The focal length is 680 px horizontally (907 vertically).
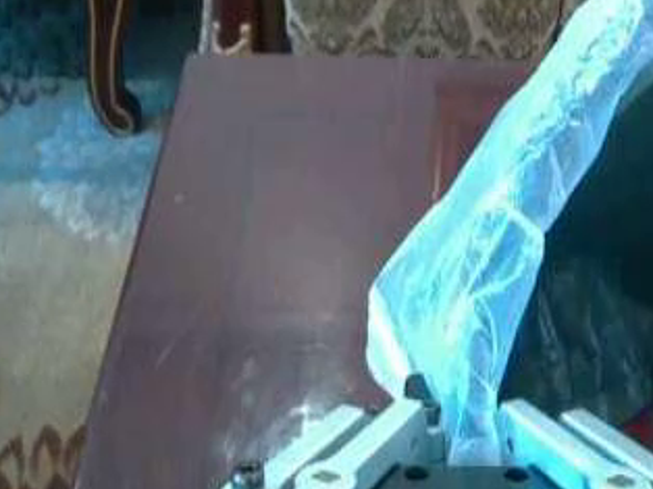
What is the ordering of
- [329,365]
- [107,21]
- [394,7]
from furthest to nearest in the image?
[107,21], [394,7], [329,365]

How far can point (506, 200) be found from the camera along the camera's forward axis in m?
0.166

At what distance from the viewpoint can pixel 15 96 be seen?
1619 millimetres

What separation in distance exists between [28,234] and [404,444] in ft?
4.535

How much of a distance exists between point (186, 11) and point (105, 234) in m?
0.371

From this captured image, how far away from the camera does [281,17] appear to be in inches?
49.64

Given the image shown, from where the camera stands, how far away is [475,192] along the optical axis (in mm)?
178

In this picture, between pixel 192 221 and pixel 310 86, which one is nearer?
pixel 192 221

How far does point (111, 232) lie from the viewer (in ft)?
4.602

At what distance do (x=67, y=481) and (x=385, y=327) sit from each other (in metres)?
1.010

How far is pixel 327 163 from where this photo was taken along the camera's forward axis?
73.9 cm

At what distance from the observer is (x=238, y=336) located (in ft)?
1.989

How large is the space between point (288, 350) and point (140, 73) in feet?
3.468

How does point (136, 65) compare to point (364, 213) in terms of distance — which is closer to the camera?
point (364, 213)

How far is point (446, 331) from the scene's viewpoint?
0.170 metres

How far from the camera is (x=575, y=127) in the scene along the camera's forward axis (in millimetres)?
165

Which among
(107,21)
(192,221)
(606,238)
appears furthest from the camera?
(107,21)

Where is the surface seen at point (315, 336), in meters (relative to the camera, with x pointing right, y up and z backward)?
(-0.007, -0.058, -0.602)

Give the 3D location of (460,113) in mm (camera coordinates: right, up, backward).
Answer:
(163, 119, -794)

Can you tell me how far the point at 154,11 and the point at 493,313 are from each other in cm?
135.9

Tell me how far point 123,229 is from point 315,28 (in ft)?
1.618

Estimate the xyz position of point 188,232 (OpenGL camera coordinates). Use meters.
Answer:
(-0.131, 0.011, -0.684)

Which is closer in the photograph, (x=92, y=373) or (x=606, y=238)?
(x=606, y=238)
